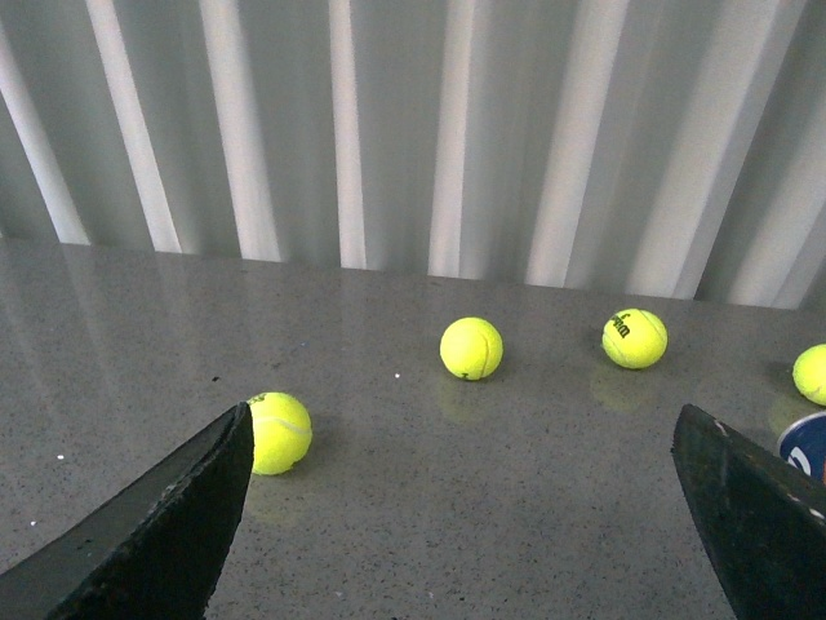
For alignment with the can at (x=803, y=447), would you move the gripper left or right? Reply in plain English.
The answer is right.
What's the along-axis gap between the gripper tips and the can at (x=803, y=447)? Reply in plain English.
20.6 centimetres from the fingertips.
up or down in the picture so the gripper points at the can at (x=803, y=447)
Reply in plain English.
Down from the camera's view.
